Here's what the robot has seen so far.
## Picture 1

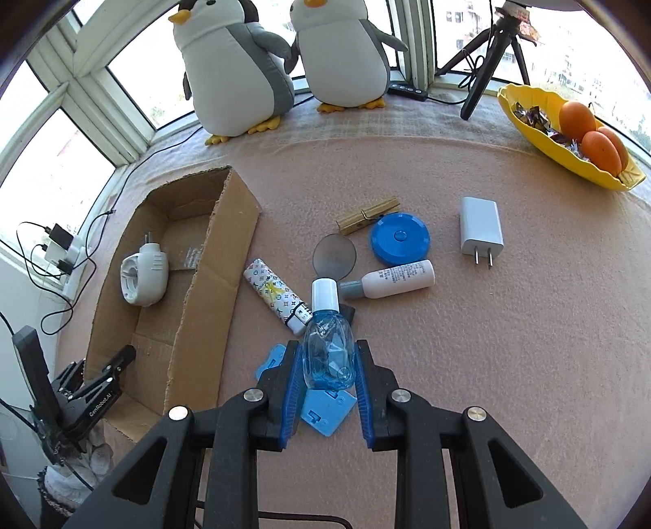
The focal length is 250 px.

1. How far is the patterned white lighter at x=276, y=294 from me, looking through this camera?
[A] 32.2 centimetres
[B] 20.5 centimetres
B
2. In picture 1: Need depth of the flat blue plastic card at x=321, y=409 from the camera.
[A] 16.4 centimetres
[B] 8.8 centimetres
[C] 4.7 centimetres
A
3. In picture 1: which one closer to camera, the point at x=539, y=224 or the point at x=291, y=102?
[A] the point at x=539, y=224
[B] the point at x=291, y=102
A
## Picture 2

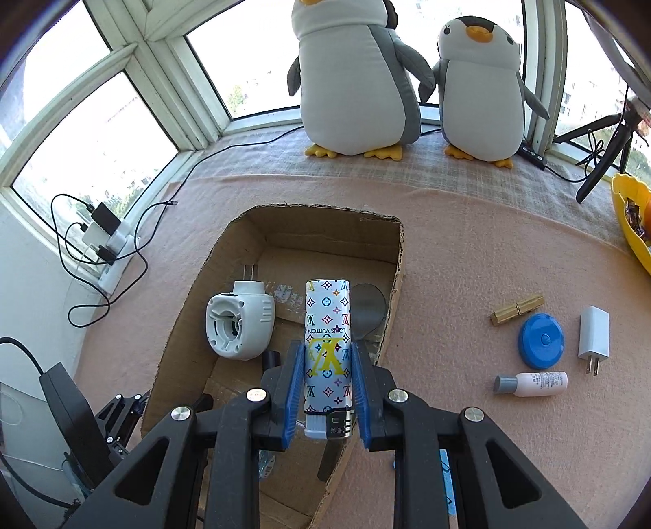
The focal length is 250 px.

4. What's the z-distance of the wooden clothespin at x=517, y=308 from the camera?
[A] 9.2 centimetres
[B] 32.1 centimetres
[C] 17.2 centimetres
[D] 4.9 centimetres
C
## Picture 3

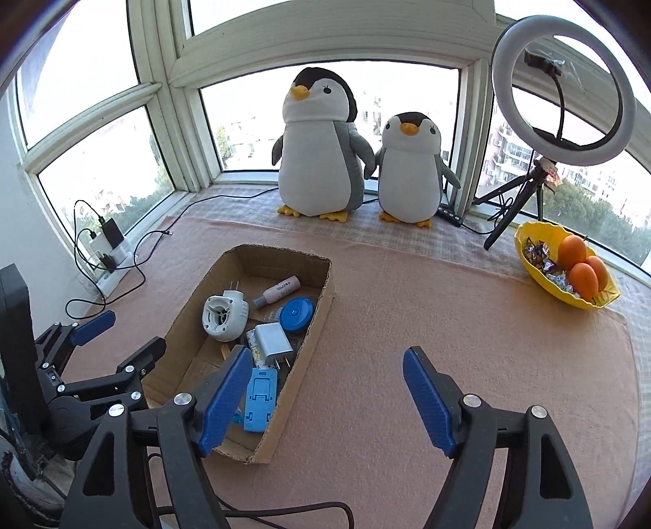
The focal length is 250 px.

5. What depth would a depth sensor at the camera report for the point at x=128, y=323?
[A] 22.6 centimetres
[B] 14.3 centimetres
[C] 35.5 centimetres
C
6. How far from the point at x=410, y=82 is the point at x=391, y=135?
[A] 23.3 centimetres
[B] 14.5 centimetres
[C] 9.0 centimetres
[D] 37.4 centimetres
B
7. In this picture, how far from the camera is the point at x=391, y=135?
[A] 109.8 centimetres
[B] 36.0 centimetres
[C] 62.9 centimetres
B
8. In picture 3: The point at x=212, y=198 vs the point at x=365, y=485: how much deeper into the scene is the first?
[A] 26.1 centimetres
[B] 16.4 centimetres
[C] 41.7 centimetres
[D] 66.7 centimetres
C
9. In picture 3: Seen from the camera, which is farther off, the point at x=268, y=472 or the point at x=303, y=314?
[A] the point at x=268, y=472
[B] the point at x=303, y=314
B
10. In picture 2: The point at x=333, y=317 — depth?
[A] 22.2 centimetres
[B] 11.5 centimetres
B
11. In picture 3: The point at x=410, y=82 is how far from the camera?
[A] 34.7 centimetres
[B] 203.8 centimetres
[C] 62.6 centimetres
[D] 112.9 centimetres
A
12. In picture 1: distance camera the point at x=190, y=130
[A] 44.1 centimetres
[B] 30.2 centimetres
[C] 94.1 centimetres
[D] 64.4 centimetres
A
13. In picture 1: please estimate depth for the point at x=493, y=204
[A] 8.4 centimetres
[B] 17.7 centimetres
B
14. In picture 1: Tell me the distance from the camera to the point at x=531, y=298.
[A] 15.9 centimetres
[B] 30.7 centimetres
A
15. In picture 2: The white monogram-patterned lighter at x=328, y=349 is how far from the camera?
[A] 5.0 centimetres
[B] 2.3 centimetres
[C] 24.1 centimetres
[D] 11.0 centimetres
D
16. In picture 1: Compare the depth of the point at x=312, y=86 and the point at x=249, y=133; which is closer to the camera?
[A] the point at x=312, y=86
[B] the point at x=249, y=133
A
